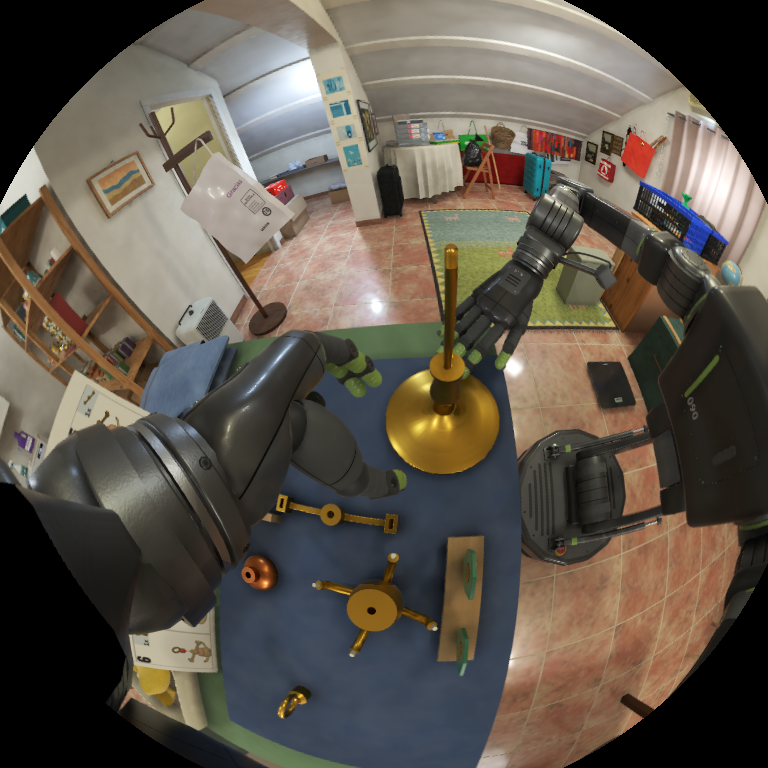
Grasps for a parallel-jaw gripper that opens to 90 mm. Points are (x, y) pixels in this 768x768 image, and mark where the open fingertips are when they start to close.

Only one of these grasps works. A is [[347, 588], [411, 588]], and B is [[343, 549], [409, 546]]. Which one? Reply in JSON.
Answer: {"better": "A", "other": "off_balance"}

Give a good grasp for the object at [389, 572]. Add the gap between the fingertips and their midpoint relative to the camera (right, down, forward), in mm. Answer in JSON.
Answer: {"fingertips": [[345, 586], [412, 586]], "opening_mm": 74, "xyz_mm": [-6, 219, 213]}

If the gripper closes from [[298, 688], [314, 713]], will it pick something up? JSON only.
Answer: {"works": false, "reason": "slips"}

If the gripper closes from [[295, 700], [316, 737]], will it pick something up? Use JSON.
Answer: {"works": false, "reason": "finger_hits_object"}

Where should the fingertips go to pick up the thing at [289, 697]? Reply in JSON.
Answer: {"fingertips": [[282, 681], [301, 721]]}

